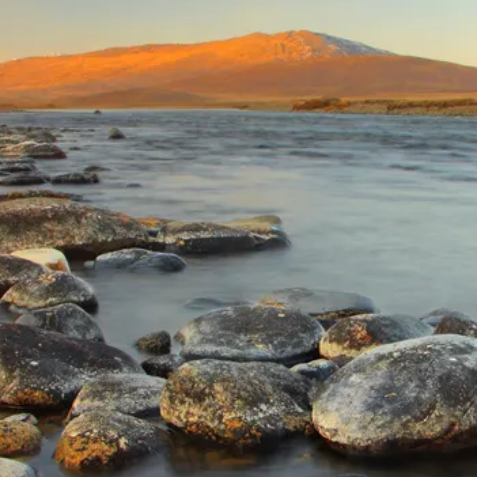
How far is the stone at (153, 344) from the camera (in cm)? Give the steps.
Edge pixels: (134, 346), (171, 339)
Actual span ≈ 25.9 cm
Apparent span = √((171 − 134)² + (346 − 339)²) = 38 px
Focal length ≈ 880 px
Distance from the camera = focal length × actual span ÷ apparent span = 880 × 25.9 ÷ 38 = 599.8 cm
